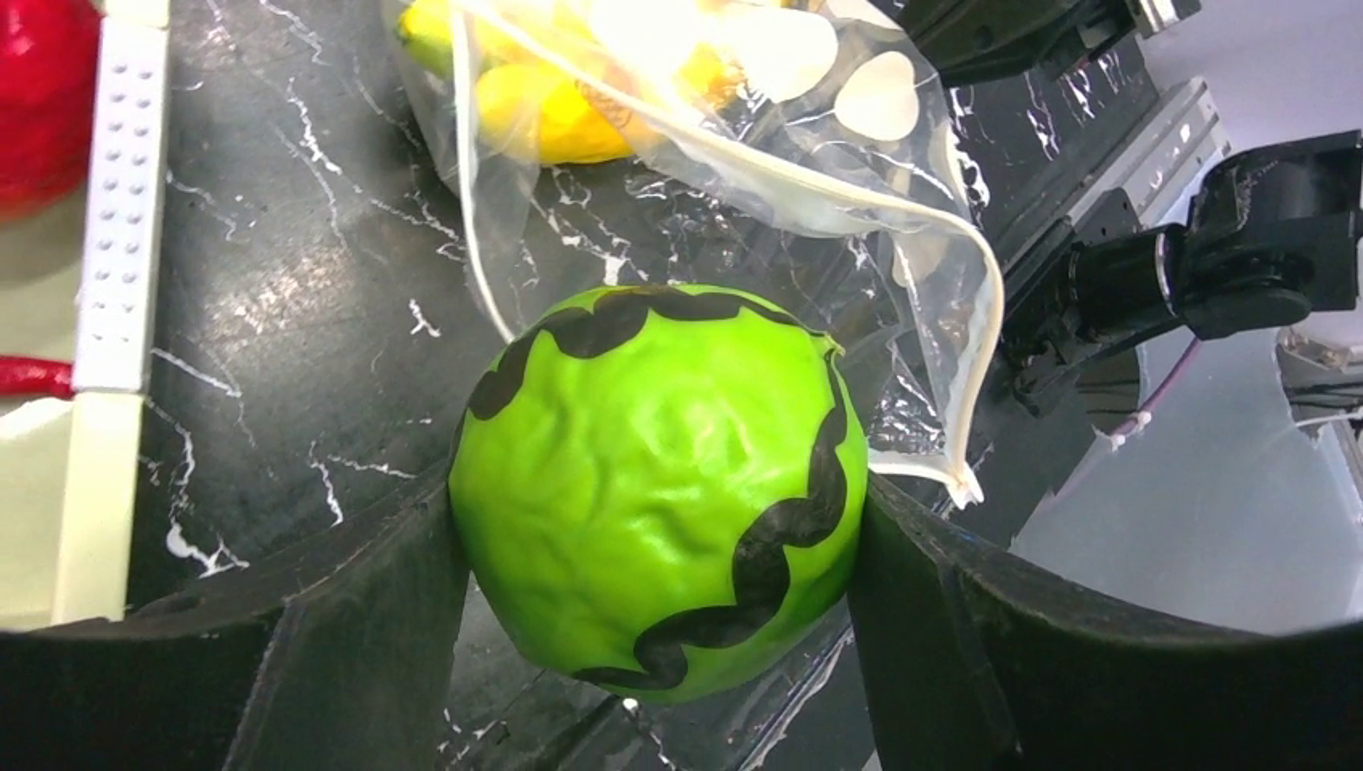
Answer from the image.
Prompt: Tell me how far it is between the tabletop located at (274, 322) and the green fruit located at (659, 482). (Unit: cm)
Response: 18.5cm

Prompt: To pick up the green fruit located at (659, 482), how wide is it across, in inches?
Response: 2.7in

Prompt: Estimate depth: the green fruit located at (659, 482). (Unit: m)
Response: 0.098m

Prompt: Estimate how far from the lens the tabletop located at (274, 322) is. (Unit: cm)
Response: 22.6cm

